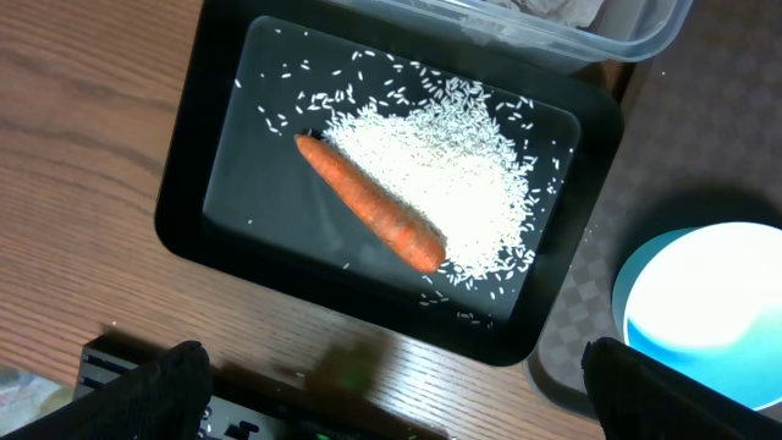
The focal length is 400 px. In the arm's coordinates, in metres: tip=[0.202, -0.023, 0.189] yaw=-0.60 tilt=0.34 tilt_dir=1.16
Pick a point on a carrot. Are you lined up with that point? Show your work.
Carrot: pixel (397, 226)
Going straight down, the gripper lands at: (410, 241)
Offset right in the image: about -0.008 m
Offset up in the image: about 0.009 m
Image right, in the arm's axes = (cos(yaw), sin(yaw)) = (cos(-0.60), sin(-0.60)) = (0.825, -0.565)
Image up, in the arm's axes = (-sin(yaw), cos(yaw)) = (0.565, 0.825)
Move = offset right * image right + offset up * image up = -0.008 * (0.825, -0.565) + 0.009 * (0.565, 0.825) = (-0.002, 0.012) m
Target = tip + move = (0.202, -0.023) + (-0.002, 0.012) = (0.200, -0.011) m
Distance to move = sqrt((-0.002)^2 + 0.012^2) = 0.012 m
Lined up (within 0.02 m)? 0.012 < 0.02, so yes
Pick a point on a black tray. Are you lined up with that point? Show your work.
Black tray: pixel (266, 188)
Going straight down, the gripper lands at: (410, 241)
Offset right in the image: about -0.109 m
Offset up in the image: about 0.032 m
Image right, in the arm's axes = (cos(yaw), sin(yaw)) = (cos(-0.60), sin(-0.60)) = (0.825, -0.565)
Image up, in the arm's axes = (-sin(yaw), cos(yaw)) = (0.565, 0.825)
Move = offset right * image right + offset up * image up = -0.109 * (0.825, -0.565) + 0.032 * (0.565, 0.825) = (-0.072, 0.088) m
Target = tip + move = (0.202, -0.023) + (-0.072, 0.088) = (0.130, 0.065) m
Distance to move = sqrt((-0.072)^2 + 0.088^2) = 0.114 m
Lined up (within 0.02 m)? 0.114 >= 0.02, so no
